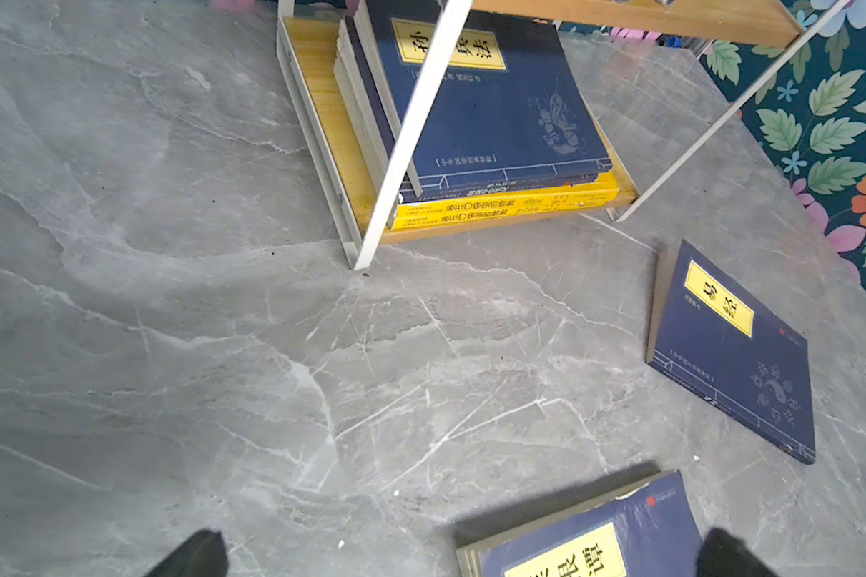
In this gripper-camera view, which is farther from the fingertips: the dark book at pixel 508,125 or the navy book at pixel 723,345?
the navy book
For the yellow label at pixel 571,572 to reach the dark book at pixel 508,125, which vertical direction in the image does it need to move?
up
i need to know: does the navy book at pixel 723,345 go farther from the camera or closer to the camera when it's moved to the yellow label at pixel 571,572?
closer
